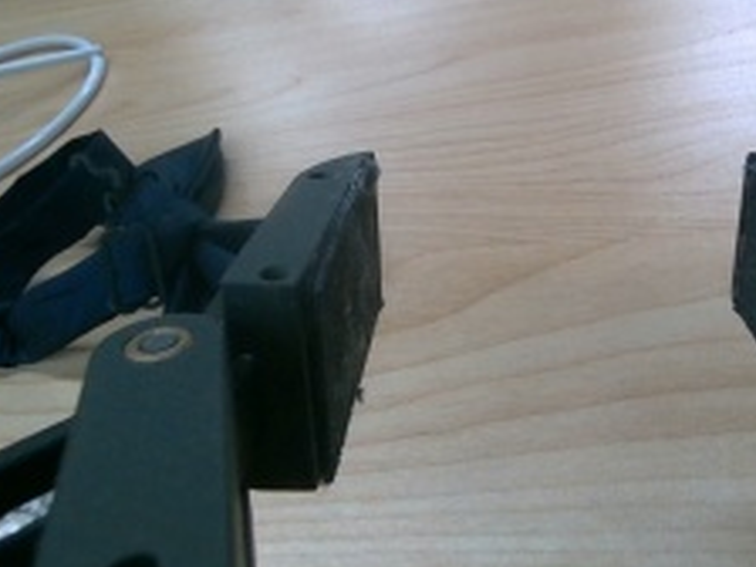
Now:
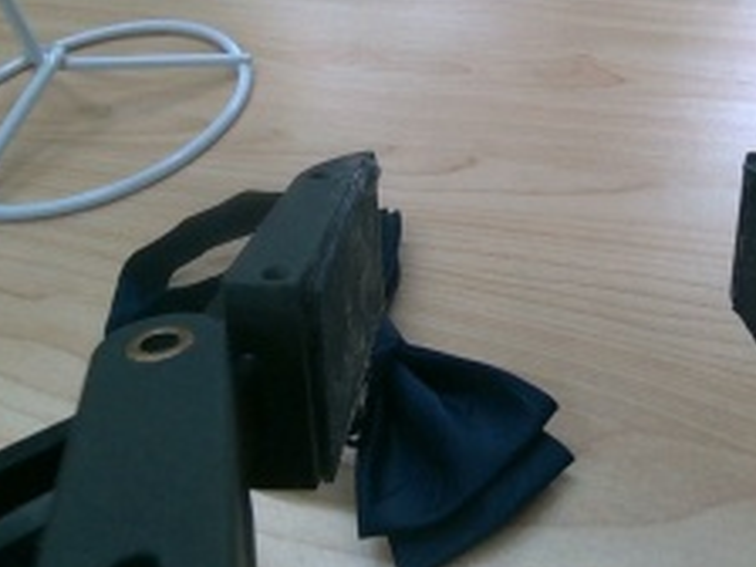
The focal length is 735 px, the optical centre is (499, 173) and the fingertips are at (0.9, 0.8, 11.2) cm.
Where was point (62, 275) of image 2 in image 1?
out of view
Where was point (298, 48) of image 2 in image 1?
[149, 34]
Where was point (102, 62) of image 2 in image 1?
out of view
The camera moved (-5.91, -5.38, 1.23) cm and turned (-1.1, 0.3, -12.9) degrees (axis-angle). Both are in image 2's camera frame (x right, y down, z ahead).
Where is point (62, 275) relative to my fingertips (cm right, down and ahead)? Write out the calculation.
Match in image 1: out of view, so can't triangulate
Depth by eye ~ 24.6 cm
Right of the camera ~ -14.8 cm
Down from the camera ~ 3.4 cm
From the fingertips = (right, down, depth) - fingertips = (-14.8, 3.4, 24.6) - (0.9, 0.8, 11.2) = (-15.7, 2.6, 13.4) cm
Between the fingers? no
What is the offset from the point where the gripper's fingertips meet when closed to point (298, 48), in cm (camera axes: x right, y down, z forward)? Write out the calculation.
Match in image 1: (149, 34)
Lens distortion: small
Corrected for the turn = (149, 34) rotated by (1.1, -0.3, 12.9) degrees = (184, -57)
Disparity in x = 184 - 298 = -114 px
Pixels from centre = 184 - 499 = -315 px
Depth = (focal length * move right - pixels from centre * move ahead) / disparity = (735 * (-5.91) - (-315) * 1.23) / (-114) = (-4343.85 - (-387.45)) / (-114) = -3956.4 / (-114) = 34.7 cm
Right of the camera = (x - centre x) * depth / focal length = (298 - 499) * 34.7 / 735 = -9.5 cm
Down from the camera = (y - centre y) * depth / focal length = (48 - 173) * 34.7 / 735 = -5.9 cm
From the fingertips = (right, down, depth) - fingertips = (-9.5, -5.9, 34.7) - (0.9, 0.8, 11.2) = (-10.4, -6.7, 23.5) cm
Between the fingers? no
